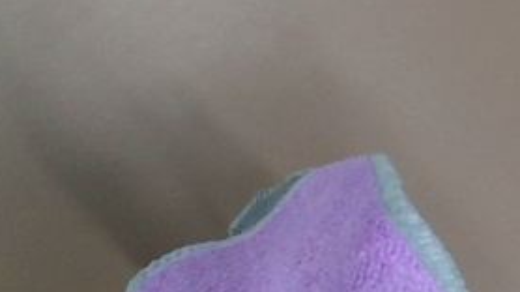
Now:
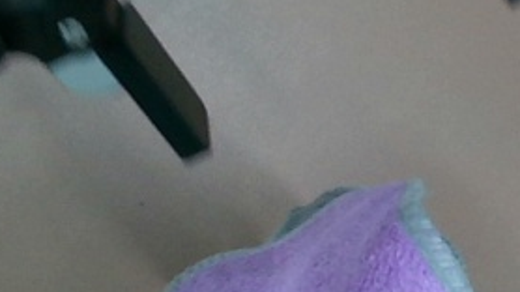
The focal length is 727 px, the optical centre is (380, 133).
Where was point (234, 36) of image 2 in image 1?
[206, 2]
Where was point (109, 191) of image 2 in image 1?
[85, 153]
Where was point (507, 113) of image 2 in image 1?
[472, 77]
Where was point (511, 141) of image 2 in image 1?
[475, 104]
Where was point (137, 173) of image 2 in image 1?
[112, 135]
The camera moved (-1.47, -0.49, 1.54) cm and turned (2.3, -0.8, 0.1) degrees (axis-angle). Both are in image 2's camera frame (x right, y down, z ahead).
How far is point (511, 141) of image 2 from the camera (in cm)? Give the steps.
In image 1: (475, 104)
Lens distortion: small
Corrected for the turn = (475, 104) rotated by (-2.3, 0.8, -0.1) degrees = (485, 133)
Shift in x = 485 - 511 = -26 px
Pixels from centre = 485 - 380 = 105 px
Depth = (focal length * move right - pixels from centre * move ahead) / shift = (727 * (-1.47) - 105 * 1.54) / (-26) = (-1068.69 - 161.7) / (-26) = -1230.39 / (-26) = 47.3 cm
